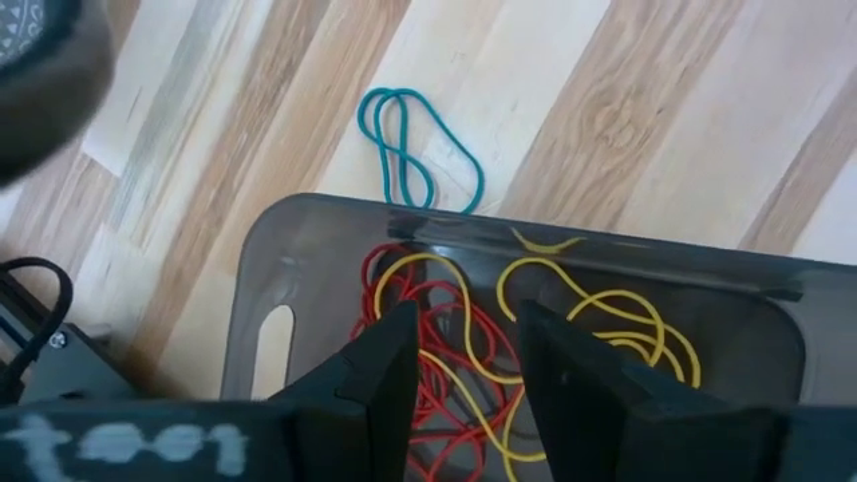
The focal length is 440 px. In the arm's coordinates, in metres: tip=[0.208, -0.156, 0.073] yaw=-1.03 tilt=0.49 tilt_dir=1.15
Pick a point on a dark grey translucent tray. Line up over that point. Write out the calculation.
Dark grey translucent tray: pixel (759, 308)
Where the gripper would land: (511, 297)
Error right in the image ≈ 0.093 m
Error up in the image ≈ -0.002 m
Image right, in the arm's axes = (cos(yaw), sin(yaw)) = (cos(-1.03), sin(-1.03)) = (0.515, -0.857)
Image up, in the arm's axes = (-sin(yaw), cos(yaw)) = (0.857, 0.515)
Move = error right × image right + error up × image up = 0.093 × (0.515, -0.857) + (-0.002) × (0.857, 0.515) = (0.046, -0.081) m
Goal = tip + move = (0.208, -0.156) + (0.046, -0.081) = (0.254, -0.237) m
Distance to move = √(0.046² + (-0.081)²) = 0.093 m
Already lined up (within 0.02 m)? 0.093 ≥ 0.02, so no
